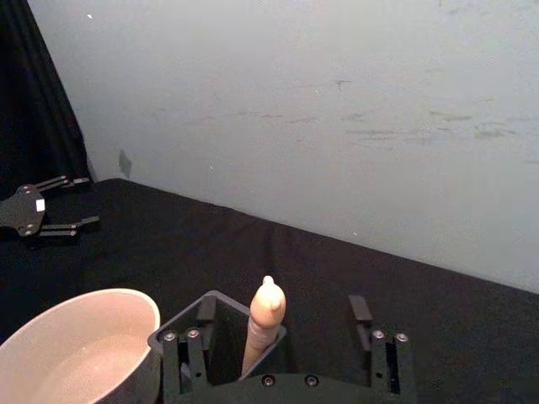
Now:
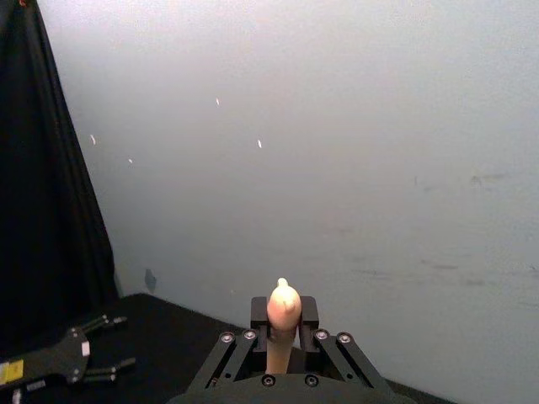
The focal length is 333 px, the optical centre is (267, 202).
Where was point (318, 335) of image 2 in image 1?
on the gripper
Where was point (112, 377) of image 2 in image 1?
[72, 233]
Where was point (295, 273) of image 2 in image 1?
[280, 140]
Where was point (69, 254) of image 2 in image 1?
[32, 134]
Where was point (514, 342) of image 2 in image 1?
[521, 202]
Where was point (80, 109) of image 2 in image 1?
out of view
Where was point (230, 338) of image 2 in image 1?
on the gripper
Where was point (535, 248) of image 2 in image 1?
out of view
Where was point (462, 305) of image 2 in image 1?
[470, 164]
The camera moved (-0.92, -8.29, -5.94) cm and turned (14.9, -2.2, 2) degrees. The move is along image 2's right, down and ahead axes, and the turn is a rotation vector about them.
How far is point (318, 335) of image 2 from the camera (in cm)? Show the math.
In image 1: it moves with the camera, so can't triangulate
Depth by eye ≈ 13.6 cm
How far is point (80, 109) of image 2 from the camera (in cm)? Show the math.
In image 1: out of view, so can't triangulate
Depth by eye ≈ 93.5 cm
